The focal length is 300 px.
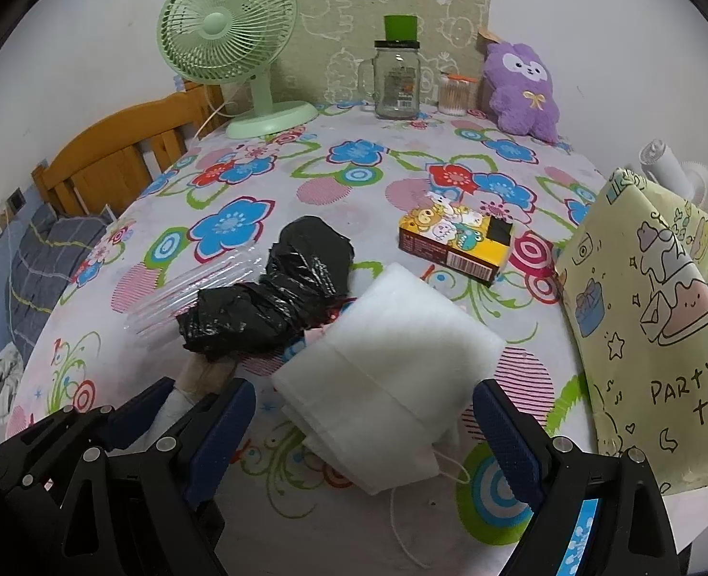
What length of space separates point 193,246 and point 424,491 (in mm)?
250

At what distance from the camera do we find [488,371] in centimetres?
11.2

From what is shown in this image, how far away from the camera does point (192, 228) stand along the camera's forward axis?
25.3 centimetres

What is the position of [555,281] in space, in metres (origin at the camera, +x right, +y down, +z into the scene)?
(0.148, -0.006, 0.182)

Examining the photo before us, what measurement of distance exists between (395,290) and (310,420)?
69mm

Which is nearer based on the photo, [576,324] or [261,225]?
[576,324]

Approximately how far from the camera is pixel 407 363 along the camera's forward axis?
0.115 metres

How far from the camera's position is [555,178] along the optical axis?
0.293m

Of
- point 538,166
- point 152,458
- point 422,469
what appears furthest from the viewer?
point 538,166

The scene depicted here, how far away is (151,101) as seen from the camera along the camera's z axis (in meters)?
0.491

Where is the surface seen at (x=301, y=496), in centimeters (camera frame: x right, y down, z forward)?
(-2.5, 9.4, 10.8)

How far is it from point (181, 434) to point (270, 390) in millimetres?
74

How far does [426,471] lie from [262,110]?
550 millimetres

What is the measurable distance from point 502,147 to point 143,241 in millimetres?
470

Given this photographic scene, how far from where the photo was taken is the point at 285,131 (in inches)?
16.66

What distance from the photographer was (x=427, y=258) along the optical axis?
0.650 feet

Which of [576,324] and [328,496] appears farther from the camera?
[576,324]

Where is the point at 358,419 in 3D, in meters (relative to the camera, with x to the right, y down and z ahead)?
(0.002, 0.051, 0.108)

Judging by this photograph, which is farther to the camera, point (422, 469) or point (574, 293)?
point (574, 293)

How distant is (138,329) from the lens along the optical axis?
0.505 ft

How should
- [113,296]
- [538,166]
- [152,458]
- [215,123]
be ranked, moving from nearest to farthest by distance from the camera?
[152,458] → [113,296] → [538,166] → [215,123]

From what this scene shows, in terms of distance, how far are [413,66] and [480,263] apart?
0.381 m

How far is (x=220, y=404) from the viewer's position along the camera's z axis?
89mm
